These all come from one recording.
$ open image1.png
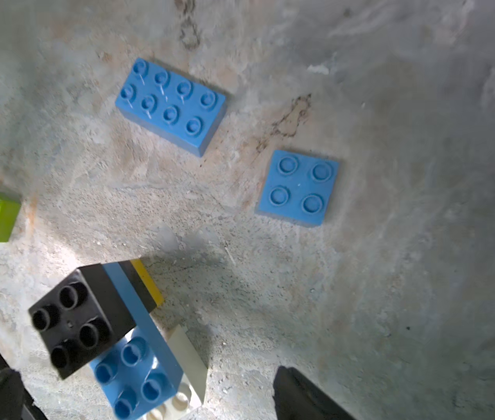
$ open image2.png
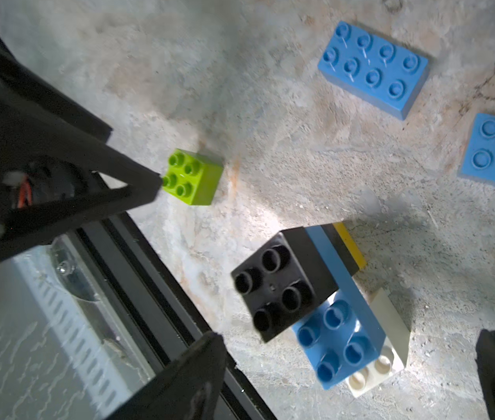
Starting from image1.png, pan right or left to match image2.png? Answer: Left
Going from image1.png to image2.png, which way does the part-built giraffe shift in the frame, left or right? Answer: Right
